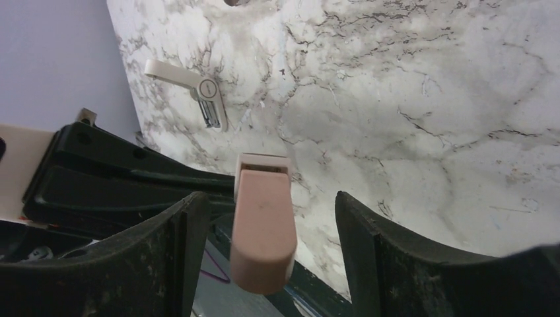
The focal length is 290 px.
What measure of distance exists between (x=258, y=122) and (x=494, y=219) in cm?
21.2

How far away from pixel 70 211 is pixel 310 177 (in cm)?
17.9

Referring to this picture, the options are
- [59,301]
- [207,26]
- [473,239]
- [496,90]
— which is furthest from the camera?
[207,26]

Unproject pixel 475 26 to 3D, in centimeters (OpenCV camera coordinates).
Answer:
(9.2, -6.4, 13.4)

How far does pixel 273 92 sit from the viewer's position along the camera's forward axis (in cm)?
26.2

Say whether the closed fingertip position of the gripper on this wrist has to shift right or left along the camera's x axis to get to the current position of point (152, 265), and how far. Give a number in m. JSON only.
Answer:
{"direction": "left", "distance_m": 0.032}

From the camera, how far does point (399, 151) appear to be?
0.610ft

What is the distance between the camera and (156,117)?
55.6 cm

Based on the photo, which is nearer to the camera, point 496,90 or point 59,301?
point 59,301

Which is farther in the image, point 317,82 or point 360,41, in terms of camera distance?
point 317,82

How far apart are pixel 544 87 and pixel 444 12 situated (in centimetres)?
5.7

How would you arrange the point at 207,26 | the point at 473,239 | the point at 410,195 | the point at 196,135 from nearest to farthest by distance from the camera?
the point at 473,239
the point at 410,195
the point at 207,26
the point at 196,135

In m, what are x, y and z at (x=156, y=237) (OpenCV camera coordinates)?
(-0.038, 0.023, 0.086)

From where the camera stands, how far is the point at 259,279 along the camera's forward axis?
0.313ft

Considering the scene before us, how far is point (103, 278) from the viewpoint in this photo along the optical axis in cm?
6.0

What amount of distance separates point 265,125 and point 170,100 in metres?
0.256

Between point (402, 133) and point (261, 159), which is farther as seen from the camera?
point (402, 133)

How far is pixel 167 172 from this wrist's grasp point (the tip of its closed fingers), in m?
0.080

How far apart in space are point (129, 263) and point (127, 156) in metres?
0.130

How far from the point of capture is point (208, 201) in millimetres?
142

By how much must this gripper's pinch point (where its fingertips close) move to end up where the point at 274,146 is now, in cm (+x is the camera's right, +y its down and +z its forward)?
(-0.2, -3.3, 14.1)

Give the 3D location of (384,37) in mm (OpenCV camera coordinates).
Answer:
(61, -73, 169)

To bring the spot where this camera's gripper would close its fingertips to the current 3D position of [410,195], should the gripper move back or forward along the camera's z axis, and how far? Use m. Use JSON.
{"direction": "forward", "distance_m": 0.041}

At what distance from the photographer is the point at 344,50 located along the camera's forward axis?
0.192m

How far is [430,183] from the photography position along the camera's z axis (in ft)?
0.580

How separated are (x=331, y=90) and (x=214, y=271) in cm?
47.8

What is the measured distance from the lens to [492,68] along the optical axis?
0.134 meters
